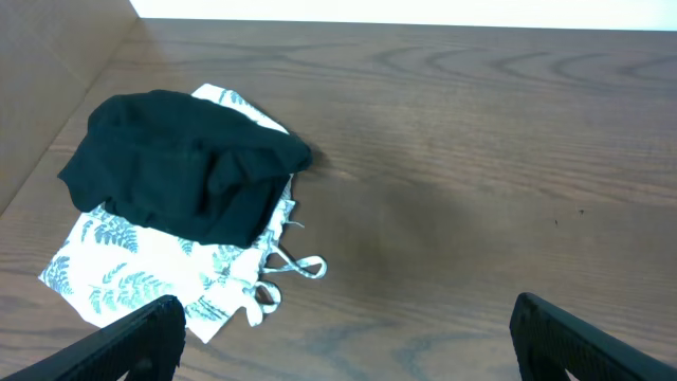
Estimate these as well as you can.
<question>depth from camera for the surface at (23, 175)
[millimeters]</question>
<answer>529</answer>
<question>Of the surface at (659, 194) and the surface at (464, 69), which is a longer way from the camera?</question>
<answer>surface at (464, 69)</answer>
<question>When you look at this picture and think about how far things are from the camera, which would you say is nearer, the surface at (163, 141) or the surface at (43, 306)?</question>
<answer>surface at (163, 141)</answer>
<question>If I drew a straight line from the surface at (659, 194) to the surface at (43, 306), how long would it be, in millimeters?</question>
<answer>797</answer>
